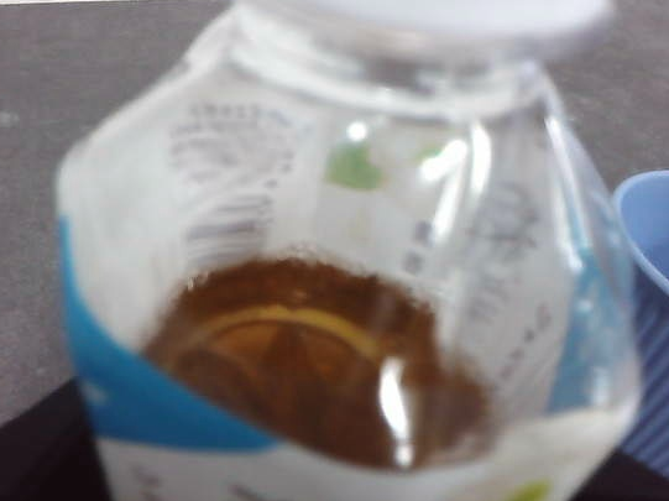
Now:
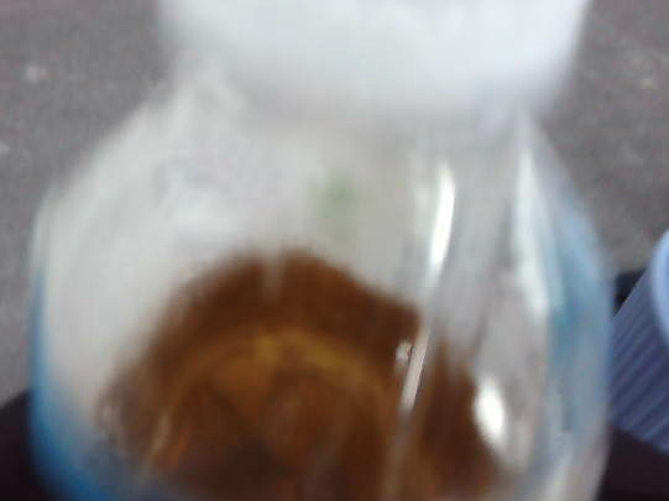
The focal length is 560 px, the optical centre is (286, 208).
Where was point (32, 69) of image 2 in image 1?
[4, 115]
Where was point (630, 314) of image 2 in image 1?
moved
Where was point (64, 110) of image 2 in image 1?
[39, 150]
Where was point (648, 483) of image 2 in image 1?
on the gripper
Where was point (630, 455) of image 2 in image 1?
on the gripper
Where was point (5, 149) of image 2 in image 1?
out of view
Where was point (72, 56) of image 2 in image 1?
[43, 103]
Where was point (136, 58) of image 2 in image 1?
[107, 105]
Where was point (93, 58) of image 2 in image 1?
[64, 105]
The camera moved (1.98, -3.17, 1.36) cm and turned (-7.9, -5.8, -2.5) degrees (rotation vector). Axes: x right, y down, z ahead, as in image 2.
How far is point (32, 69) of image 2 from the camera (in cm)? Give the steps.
In image 1: (4, 115)
Lens distortion: small
With the camera's turn undone = (4, 115) rotated by (7.9, 5.8, 2.5) degrees = (70, 28)
Disparity in y = 28 - 69 = -41 px
Pixels from centre = 28 - 208 = -180 px
Depth = (focal length * move down - pixels from centre * move ahead) / disparity = (560 * (-3.17) - (-180) * 1.36) / (-41) = (-1775.2 - (-244.8)) / (-41) = -1530.4 / (-41) = 37.3 cm
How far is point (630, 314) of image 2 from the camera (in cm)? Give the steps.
In image 1: it moved, so can't triangulate
Estimated depth ≈ 15.1 cm
